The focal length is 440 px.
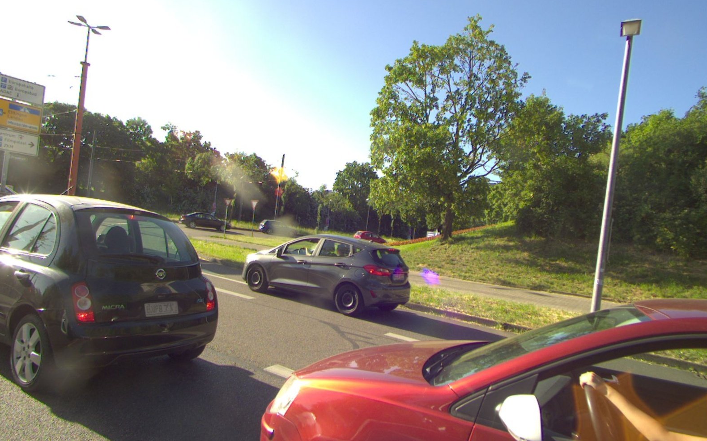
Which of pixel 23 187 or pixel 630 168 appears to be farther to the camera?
pixel 23 187

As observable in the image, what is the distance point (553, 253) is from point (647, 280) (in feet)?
12.7

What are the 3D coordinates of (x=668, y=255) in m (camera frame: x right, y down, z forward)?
(12.19, 1.31, 17.59)

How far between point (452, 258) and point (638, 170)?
846 cm

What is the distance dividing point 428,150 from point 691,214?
10348 millimetres

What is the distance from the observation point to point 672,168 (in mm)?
20296

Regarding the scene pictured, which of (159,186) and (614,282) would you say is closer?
(614,282)

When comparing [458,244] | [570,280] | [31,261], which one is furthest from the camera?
[458,244]

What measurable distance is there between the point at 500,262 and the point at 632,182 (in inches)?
262

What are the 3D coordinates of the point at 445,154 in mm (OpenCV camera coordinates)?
(4524, -3139, 22117)

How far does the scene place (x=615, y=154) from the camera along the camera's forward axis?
31.3 ft

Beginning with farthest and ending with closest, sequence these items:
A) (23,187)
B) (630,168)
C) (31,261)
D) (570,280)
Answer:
(23,187) > (630,168) > (570,280) > (31,261)

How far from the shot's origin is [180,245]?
4.35 m

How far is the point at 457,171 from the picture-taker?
70.4 feet

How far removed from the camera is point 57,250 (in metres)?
4.08

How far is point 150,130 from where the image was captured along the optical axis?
2894 inches

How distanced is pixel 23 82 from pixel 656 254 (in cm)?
2817

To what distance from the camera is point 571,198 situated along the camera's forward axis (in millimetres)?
20164

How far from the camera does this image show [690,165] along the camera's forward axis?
2015cm

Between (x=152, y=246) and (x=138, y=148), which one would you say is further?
(x=138, y=148)

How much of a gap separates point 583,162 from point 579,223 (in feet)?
8.70

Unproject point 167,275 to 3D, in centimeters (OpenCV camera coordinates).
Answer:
(-168, 47, 389)

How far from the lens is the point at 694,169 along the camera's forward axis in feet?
65.2
